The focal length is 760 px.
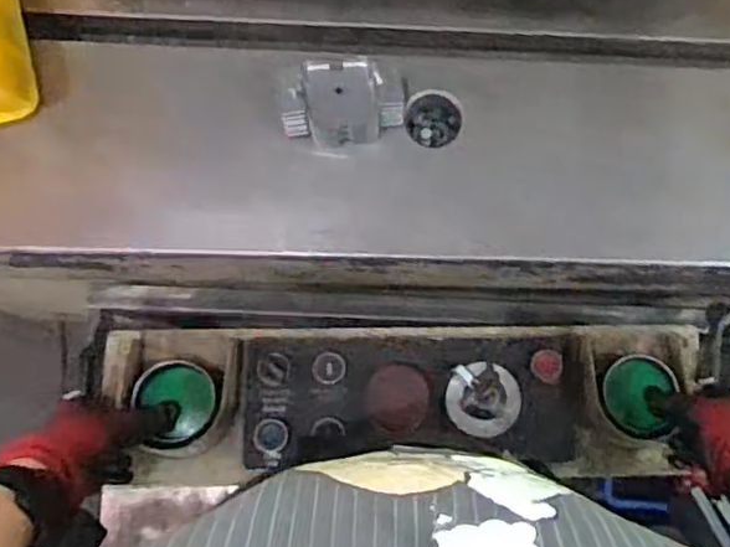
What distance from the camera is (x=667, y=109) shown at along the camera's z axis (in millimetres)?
607

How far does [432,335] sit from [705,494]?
276 mm

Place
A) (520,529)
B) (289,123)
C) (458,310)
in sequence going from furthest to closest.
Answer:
(458,310) > (289,123) > (520,529)

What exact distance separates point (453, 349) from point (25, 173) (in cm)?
38.5

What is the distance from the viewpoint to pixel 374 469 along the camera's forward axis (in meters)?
0.373

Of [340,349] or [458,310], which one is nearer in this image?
[340,349]

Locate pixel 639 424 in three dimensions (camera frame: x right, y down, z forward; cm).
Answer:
(25.4, 14.0, 66.8)

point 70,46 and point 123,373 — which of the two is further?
point 123,373

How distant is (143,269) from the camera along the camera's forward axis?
672 millimetres

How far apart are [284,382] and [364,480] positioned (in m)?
0.351

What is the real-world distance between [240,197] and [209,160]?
0.038 m

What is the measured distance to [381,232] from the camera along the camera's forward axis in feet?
2.006

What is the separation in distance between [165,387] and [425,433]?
0.235 meters

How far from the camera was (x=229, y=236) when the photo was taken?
1.998 ft

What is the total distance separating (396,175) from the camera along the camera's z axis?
2.004ft

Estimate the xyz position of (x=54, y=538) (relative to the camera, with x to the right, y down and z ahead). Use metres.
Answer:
(-0.218, 0.190, 0.567)

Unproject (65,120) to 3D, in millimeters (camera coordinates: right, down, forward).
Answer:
(-231, -119, 630)

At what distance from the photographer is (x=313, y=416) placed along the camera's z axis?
69.1 cm

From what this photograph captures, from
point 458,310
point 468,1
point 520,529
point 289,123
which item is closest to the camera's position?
point 520,529

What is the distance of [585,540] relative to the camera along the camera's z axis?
1.055ft

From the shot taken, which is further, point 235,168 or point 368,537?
point 235,168

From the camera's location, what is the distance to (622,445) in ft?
2.215

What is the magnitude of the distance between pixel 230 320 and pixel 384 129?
392mm
